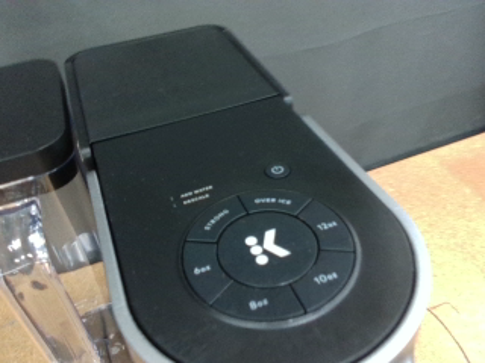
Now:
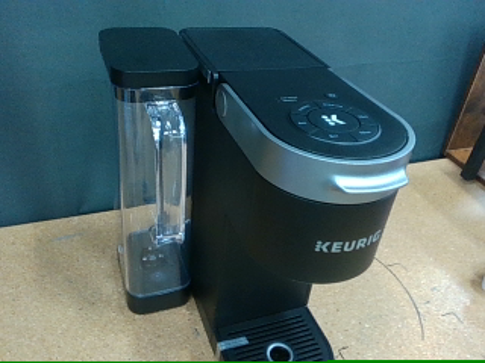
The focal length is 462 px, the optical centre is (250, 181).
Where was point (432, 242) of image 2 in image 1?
out of view
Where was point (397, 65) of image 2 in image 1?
[424, 22]
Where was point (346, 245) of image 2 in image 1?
out of view
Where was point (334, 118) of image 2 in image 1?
[269, 242]
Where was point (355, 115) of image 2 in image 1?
[312, 224]
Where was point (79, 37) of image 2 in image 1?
out of view
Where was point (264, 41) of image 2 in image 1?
[192, 56]
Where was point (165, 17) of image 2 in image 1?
[83, 23]
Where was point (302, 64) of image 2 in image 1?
[242, 96]
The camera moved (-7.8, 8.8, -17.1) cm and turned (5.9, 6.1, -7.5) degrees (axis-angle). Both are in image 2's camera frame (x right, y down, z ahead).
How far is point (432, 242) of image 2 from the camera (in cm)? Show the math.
Same point in image 1: out of view, so can't triangulate
Estimated depth ≈ 72.6 cm
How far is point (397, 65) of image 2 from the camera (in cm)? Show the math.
Same point in image 1: (424, 22)
Lens distortion: small
Corrected for the turn = (424, 22) rotated by (-5.9, -6.1, 7.5) degrees = (381, 97)
Disparity in y = 97 − 65 = 32 px
Pixels from centre = 97 − 181 = -84 px
Depth = (focal length × move down − pixels from centre × move ahead) / disparity = (462 × 8.8 − (-84) × (-17.1)) / 32 = (4065.6 − 1436.4) / 32 = 2629.2 / 32 = 82.2 cm
